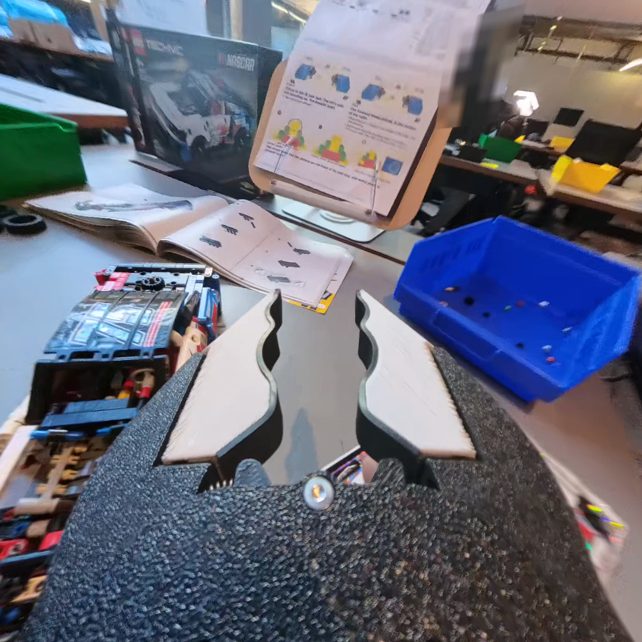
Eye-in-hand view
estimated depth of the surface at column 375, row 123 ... 0.465 m.
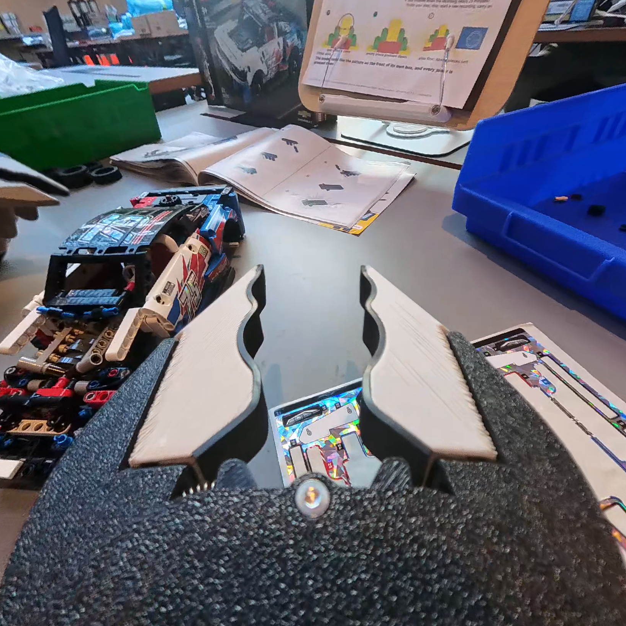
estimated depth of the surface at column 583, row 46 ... 1.140 m.
